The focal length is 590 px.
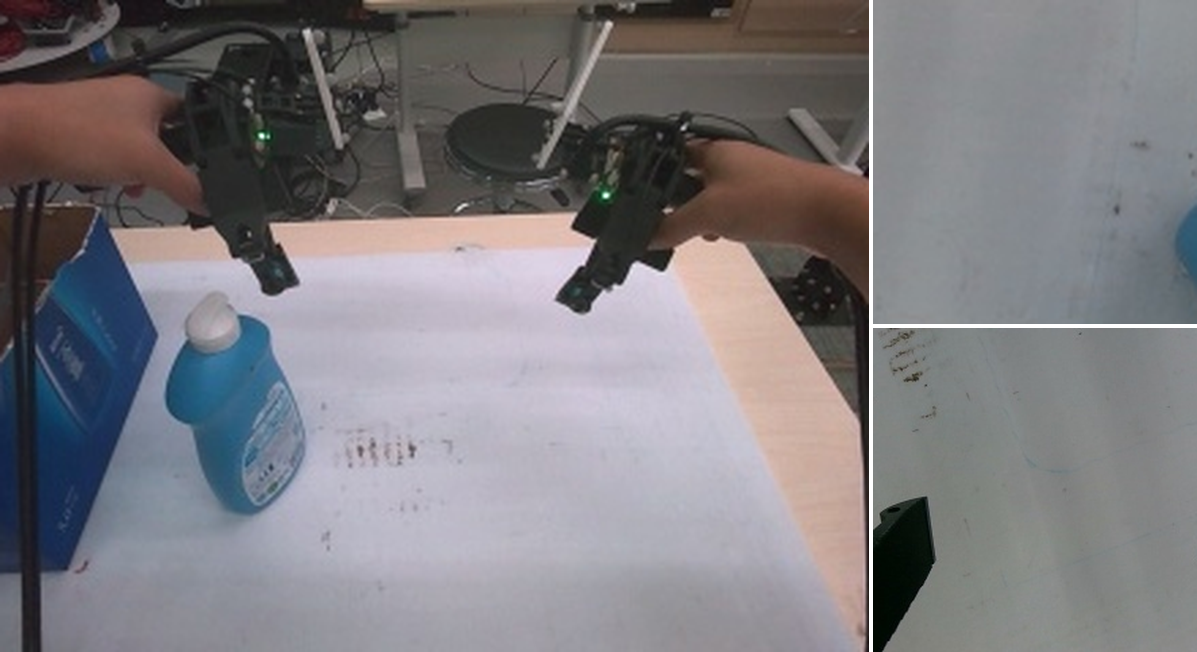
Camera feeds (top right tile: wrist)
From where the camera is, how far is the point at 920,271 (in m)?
0.283

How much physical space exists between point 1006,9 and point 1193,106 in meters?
0.094

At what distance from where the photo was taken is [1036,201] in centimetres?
27.4

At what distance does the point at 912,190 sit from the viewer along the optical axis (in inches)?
10.98

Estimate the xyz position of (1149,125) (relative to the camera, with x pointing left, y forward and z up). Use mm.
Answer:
(-52, 266, 16)

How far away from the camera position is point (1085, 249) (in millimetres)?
275

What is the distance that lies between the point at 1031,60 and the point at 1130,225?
8.8 centimetres

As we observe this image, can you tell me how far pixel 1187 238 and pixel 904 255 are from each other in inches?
5.25

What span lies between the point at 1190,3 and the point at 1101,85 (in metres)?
0.052

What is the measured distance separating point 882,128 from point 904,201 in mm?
35

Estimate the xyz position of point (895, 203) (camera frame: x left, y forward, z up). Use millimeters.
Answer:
(65, 280, -20)

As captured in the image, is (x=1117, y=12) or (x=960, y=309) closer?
(x=1117, y=12)

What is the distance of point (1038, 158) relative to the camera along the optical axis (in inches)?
10.72

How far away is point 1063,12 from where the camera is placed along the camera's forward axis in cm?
26.5

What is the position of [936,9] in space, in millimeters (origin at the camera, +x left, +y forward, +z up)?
(43, 269, 67)

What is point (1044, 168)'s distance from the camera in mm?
272

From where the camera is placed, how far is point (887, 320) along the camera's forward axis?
0.941 feet

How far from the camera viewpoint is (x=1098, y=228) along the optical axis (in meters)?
0.273

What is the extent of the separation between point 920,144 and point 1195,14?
13.7cm
